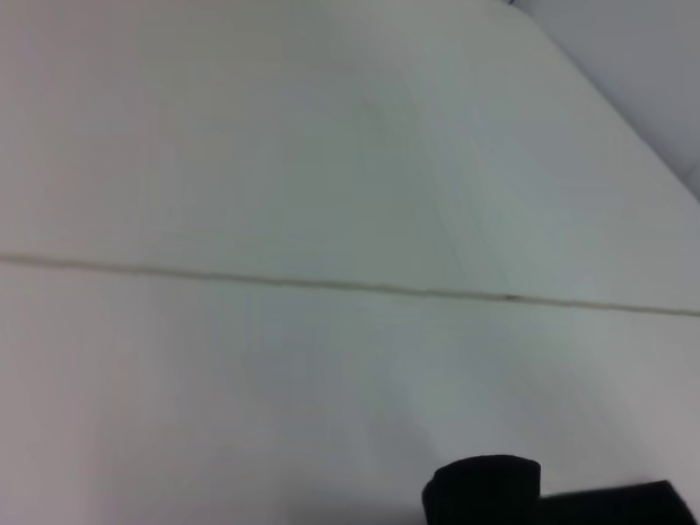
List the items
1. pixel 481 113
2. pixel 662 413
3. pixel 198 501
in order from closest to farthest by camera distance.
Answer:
pixel 198 501 < pixel 662 413 < pixel 481 113

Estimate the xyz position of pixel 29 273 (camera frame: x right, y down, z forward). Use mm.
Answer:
(-115, 4, 249)

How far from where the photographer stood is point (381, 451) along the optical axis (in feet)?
0.915

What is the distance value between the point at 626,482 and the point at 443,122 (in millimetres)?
305

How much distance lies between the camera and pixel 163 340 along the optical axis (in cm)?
26.0

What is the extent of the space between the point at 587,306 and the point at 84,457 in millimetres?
350

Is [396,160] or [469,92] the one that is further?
[469,92]

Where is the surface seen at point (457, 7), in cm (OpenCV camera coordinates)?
(12.7, -30.1, 81.7)

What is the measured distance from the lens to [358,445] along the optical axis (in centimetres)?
27.5

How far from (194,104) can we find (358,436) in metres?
0.206

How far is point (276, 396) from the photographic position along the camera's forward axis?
0.885ft

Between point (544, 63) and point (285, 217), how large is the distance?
60.4cm

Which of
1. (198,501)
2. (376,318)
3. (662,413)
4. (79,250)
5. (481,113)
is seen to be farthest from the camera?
(481,113)

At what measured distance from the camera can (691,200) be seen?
776 mm

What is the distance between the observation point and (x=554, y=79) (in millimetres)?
819

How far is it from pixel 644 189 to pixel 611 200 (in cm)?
10.0

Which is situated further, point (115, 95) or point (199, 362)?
point (115, 95)

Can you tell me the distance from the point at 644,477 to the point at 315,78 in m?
0.321

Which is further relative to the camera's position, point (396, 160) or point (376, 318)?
point (396, 160)

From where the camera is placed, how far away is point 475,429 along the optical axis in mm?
319

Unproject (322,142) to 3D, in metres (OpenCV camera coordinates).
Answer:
(-0.017, -0.074, 0.424)

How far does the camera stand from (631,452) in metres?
0.374

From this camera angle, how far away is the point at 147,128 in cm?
34.2
